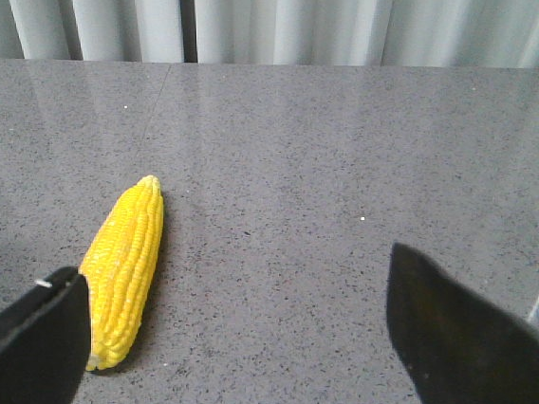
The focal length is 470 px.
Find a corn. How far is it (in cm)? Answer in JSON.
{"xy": [118, 265], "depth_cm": 31.7}
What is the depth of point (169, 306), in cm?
34.8
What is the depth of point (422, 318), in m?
0.099
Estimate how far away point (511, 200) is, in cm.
44.5
